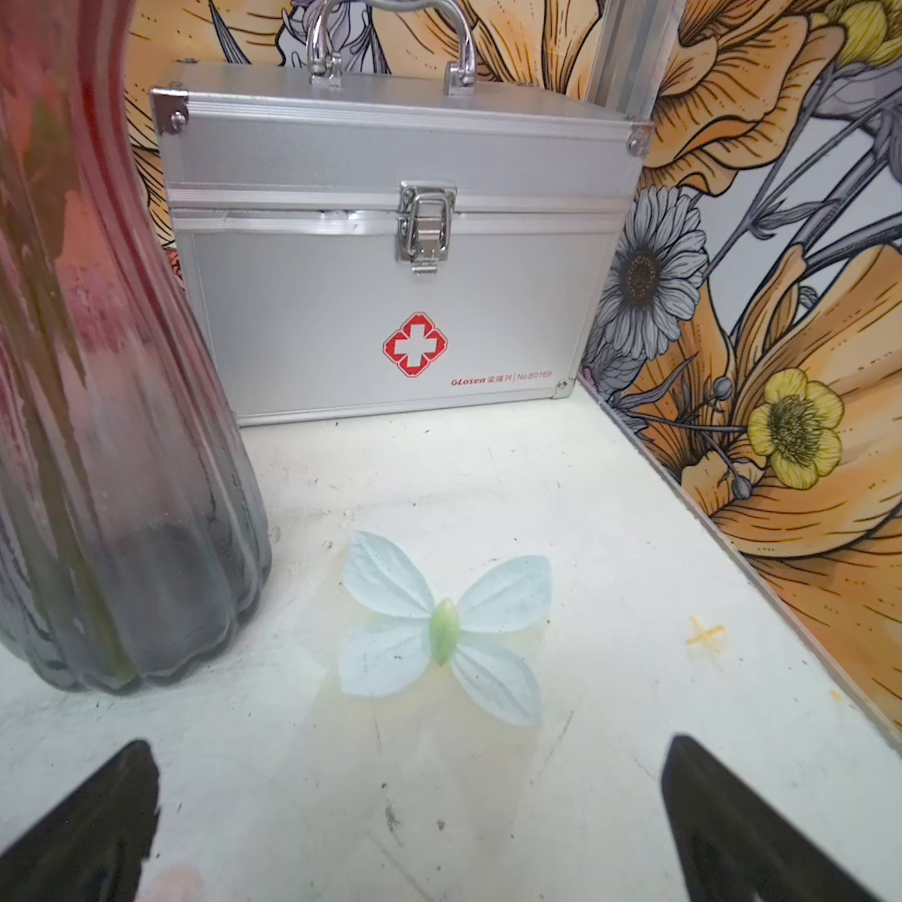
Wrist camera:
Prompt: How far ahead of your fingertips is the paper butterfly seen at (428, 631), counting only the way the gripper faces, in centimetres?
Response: 11.1 centimetres

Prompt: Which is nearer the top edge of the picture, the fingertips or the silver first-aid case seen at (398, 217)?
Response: the silver first-aid case seen at (398, 217)

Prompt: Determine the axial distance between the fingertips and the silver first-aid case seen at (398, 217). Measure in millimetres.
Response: 231 millimetres

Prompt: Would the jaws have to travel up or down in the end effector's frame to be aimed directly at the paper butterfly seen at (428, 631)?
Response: down

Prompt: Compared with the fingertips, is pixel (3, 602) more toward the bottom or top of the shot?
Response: top

